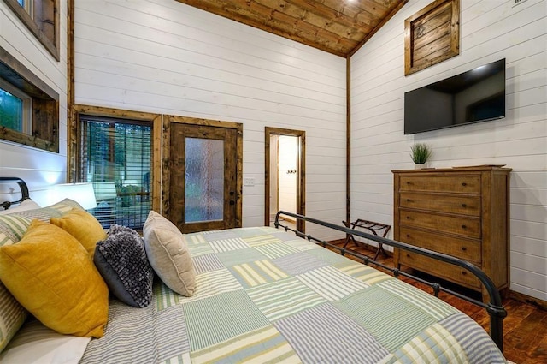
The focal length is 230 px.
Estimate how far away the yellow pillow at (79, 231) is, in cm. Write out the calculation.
Edges: (50, 219), (93, 254)
Actual size ~ 27.3 cm
Size in pixels = sqrt((93 - 50)**2 + (254 - 219)**2) = 55 px
Distance = focal length * actual size / size in pixels = 230 * 27.3 / 55 = 114.2 cm
